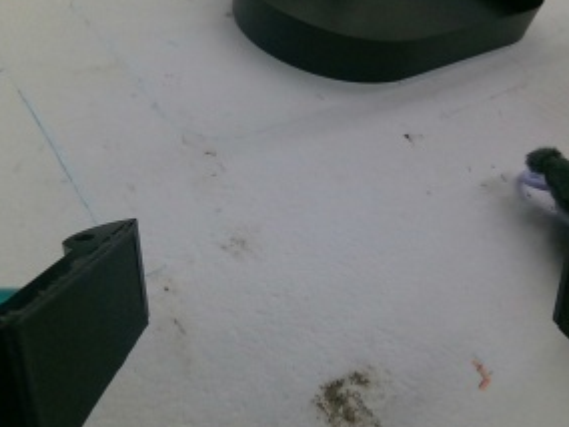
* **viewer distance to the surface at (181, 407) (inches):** 5.2
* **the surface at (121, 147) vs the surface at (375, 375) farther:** surface at (121, 147)
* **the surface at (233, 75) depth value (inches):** 10.1
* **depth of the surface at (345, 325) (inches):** 6.3
